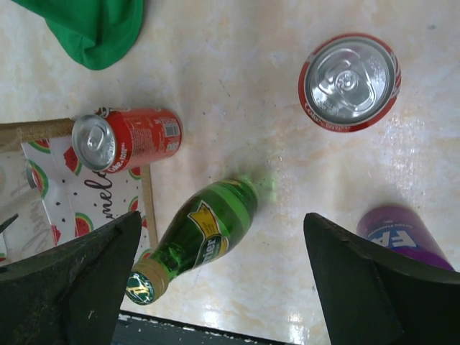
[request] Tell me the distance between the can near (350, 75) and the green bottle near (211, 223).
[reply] 153 mm
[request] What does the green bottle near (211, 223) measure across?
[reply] 46 mm
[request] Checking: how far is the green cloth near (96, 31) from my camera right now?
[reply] 340 mm
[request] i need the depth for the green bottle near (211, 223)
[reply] 241 mm
